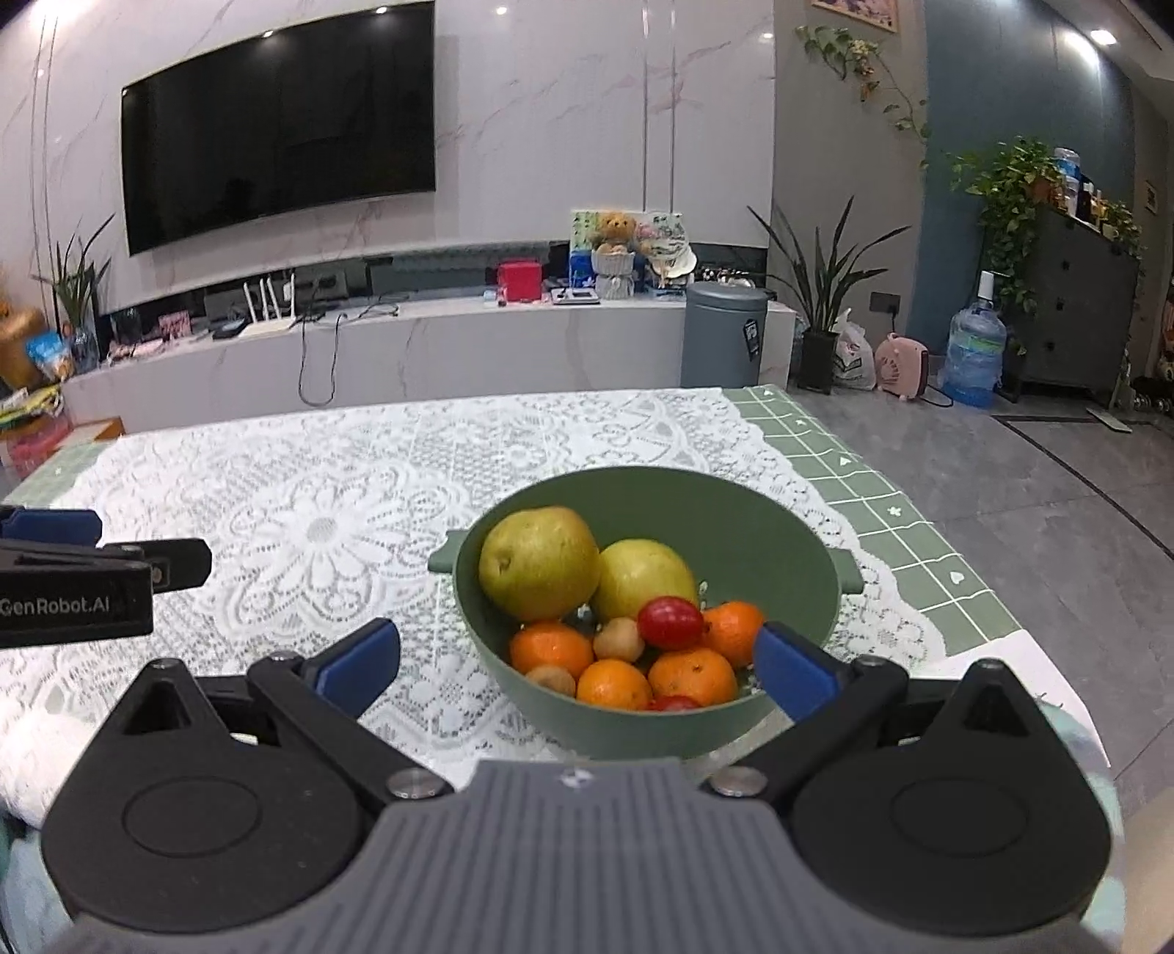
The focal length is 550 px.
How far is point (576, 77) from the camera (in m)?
1.450
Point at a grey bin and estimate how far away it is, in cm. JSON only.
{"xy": [723, 316], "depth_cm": 146.7}
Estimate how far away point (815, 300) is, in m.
1.838
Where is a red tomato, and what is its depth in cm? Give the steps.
Pixel: (670, 621)
Edges: (637, 623), (704, 623)
Size in the image = 704 − 637 = 67 px
Actual size ≈ 3.5 cm
Distance from the camera = focal length × actual size / size in the image = 550 × 3.5 / 67 = 28.7 cm
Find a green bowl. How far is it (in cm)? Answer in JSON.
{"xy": [735, 538], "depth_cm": 33.8}
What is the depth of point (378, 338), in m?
1.578
